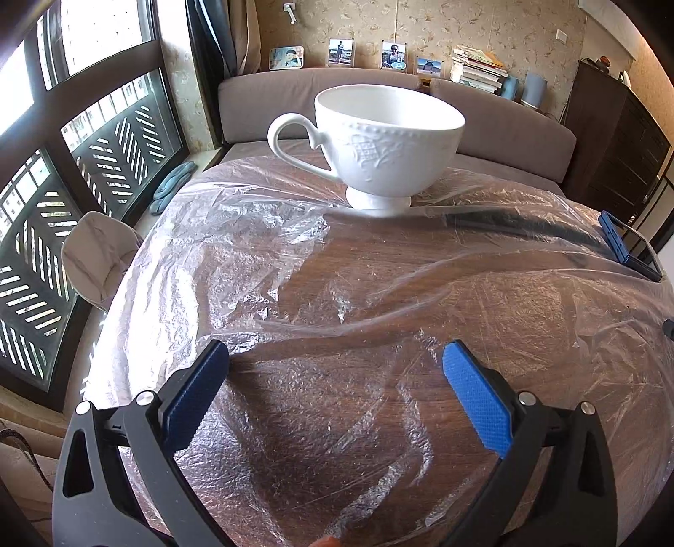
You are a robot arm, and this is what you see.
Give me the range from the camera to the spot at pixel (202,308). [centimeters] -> Around 12.3 cm.
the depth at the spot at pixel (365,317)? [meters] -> Estimated at 0.121 m.
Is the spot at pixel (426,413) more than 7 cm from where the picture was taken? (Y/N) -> Y.
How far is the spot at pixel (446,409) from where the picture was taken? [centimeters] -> I'd estimate 9.4 cm.
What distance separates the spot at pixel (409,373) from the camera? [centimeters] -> The camera is 10.5 cm from the spot at pixel (409,373).
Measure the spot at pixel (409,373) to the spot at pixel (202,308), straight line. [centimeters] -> About 10.7 cm, straight-line.
